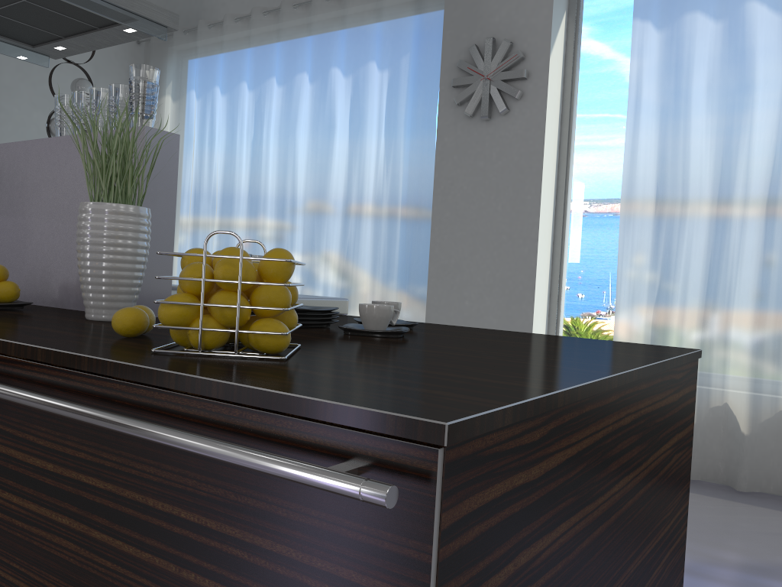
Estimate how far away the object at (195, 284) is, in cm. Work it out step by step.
Edge pixels: (197, 262), (197, 297)
True span ≈ 5.1 cm
Apparent span = 297 − 262 = 35 px
Focal length ≈ 680 px
Depth = focal length × true span ÷ apparent span = 680 × 5.1 ÷ 35 = 99.1 cm
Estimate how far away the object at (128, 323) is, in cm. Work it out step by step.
Edge pixels: (110, 322), (149, 322)
True span ≈ 6.4 cm
Apparent span = 149 − 110 = 39 px
Depth = focal length × true span ÷ apparent span = 680 × 6.4 ÷ 39 = 111.6 cm
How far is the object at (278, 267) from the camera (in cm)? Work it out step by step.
Edge pixels: (258, 264), (295, 264)
True span ≈ 5.5 cm
Apparent span = 295 − 258 = 37 px
Depth = focal length × true span ÷ apparent span = 680 × 5.5 ÷ 37 = 101.1 cm
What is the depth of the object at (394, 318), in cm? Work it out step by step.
Edge pixels: (371, 301), (417, 324)
True span ≈ 13.3 cm
Apparent span = √((417 − 371)² + (324 − 301)²) = 51 px
Depth = focal length × true span ÷ apparent span = 680 × 13.3 ÷ 51 = 177.3 cm
